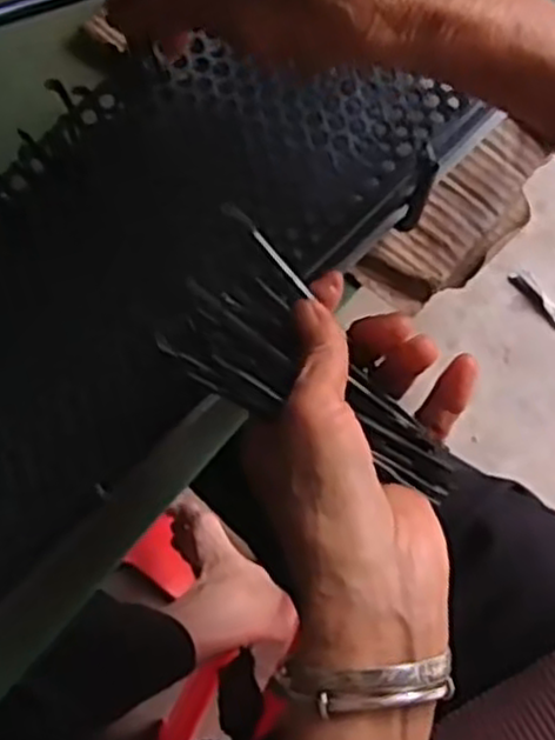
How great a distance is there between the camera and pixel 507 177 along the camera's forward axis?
0.489m

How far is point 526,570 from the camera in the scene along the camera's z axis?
481 millimetres

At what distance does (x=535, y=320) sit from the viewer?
3.580 ft

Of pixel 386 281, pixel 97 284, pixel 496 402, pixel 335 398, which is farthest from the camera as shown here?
pixel 496 402

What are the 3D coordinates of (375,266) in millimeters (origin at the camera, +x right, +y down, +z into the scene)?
(55, -58, 475)

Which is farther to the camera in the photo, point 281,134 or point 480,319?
point 480,319

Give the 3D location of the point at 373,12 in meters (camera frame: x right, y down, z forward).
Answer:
(0.035, -0.131, 0.307)

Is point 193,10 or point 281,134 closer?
point 193,10

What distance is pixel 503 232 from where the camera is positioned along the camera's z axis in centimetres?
48.7

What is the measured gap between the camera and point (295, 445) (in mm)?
308

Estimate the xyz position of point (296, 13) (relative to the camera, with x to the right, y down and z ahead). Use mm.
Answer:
(7, -133, 312)

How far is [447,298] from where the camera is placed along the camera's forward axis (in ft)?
3.579

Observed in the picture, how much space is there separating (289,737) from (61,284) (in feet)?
0.742

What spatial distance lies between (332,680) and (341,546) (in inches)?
1.67

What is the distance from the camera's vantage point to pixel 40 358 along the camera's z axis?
394 mm

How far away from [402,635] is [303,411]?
8.5 centimetres

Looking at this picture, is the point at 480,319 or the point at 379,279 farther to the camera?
the point at 480,319

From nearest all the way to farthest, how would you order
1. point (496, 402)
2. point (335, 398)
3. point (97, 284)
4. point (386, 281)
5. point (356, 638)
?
point (356, 638)
point (335, 398)
point (97, 284)
point (386, 281)
point (496, 402)

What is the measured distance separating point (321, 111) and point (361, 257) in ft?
0.307

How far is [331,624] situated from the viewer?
277 millimetres

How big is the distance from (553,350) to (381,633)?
0.879 metres

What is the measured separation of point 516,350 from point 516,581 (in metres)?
0.656

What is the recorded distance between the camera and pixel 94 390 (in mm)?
402
